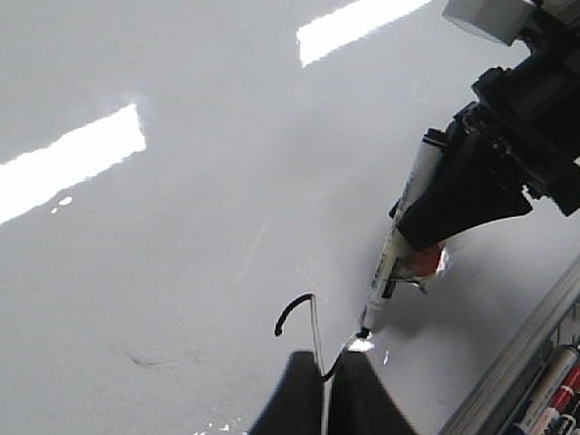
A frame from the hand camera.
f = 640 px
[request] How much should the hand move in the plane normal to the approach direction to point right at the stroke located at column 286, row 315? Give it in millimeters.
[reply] The gripper should go 20 millimetres to the left and 118 millimetres down.
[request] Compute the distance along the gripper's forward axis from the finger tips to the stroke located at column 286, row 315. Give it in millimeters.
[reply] 239 millimetres forward.
